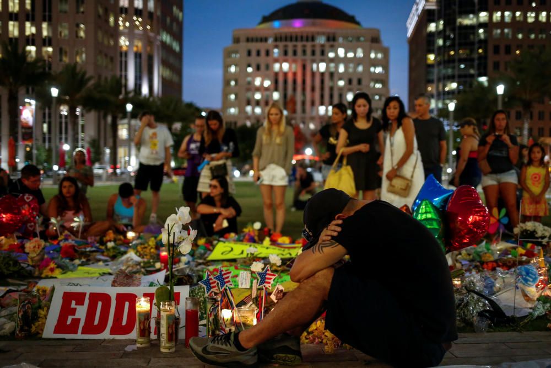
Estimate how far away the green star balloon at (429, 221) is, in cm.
385.2
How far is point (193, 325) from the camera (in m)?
3.59
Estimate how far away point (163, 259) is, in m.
5.79
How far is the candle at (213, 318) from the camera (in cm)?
368.6
